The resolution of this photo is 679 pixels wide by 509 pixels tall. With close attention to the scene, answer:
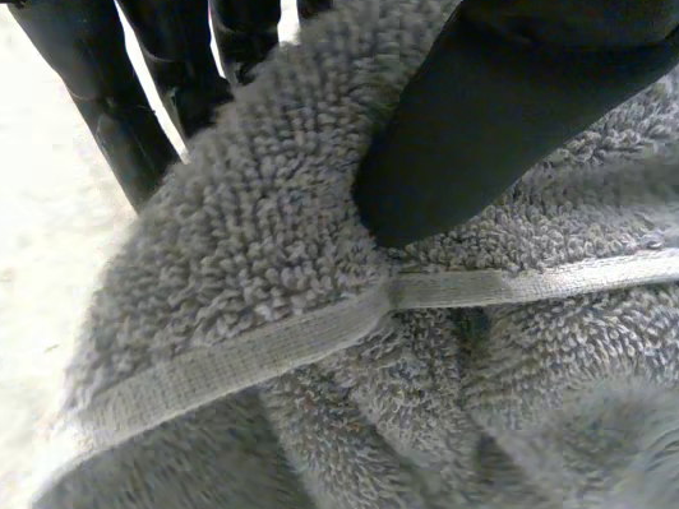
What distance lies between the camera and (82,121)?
55.0 cm

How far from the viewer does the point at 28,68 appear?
53.4cm

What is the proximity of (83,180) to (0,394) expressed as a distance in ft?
0.768

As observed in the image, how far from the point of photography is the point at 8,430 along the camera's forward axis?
0.470 metres

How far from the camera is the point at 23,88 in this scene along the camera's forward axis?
52.8cm

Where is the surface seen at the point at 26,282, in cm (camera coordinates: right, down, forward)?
(-32.1, 2.9, 49.8)

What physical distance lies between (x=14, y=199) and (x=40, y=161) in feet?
0.162

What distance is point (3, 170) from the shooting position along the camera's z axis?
506 millimetres

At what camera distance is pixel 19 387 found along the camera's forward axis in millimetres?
480

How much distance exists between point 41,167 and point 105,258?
11.8 centimetres

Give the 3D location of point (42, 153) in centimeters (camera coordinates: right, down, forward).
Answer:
(-32.2, -10.9, 52.6)

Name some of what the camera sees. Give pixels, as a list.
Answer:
- woven hem band (254, 355)

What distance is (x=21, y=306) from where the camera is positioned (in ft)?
1.616

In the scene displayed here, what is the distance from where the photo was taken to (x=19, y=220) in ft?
1.658

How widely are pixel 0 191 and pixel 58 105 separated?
0.115m
